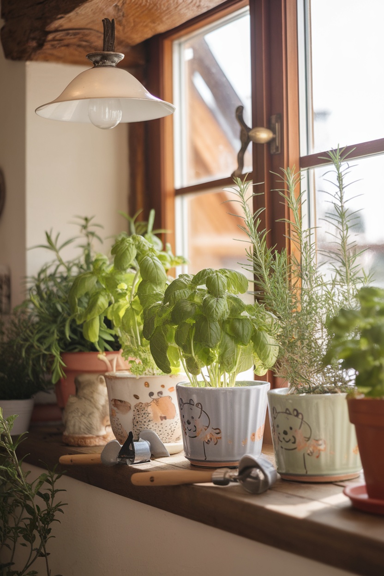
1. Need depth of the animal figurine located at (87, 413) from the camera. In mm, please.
The animal figurine located at (87, 413) sits about 1645 mm away.
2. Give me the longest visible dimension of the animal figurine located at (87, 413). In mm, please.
It comes to about 127 mm.
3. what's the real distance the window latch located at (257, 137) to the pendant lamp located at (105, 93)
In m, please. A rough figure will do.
Roughly 0.33 m.
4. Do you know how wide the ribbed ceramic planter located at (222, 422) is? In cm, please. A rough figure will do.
That'd be about 14 cm.
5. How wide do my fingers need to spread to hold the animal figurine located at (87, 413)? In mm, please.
My estimate is 80 mm.
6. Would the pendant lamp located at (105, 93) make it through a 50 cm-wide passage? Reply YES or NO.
YES
